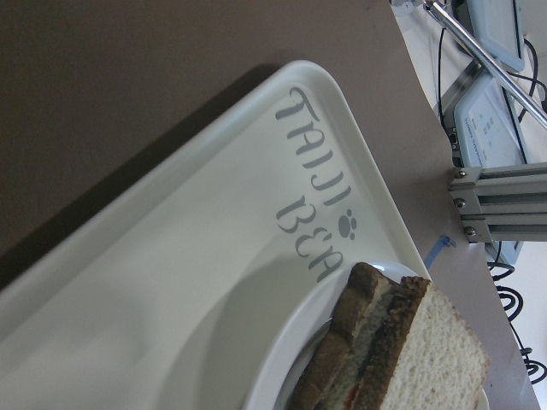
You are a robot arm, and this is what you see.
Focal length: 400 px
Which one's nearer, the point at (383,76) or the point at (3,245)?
the point at (3,245)

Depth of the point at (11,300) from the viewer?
approx. 13.5 cm

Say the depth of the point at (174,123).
approx. 18.6 cm

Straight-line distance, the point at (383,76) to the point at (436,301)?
approx. 17.5 cm

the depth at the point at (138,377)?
approx. 17.0 cm

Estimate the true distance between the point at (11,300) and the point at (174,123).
approx. 9.8 cm

